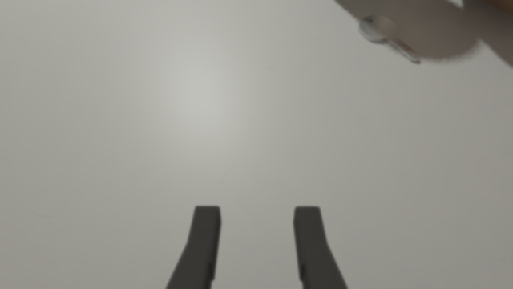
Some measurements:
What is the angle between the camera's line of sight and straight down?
32°
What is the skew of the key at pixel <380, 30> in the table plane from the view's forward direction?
28°
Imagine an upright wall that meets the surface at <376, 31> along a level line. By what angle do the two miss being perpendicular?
0°
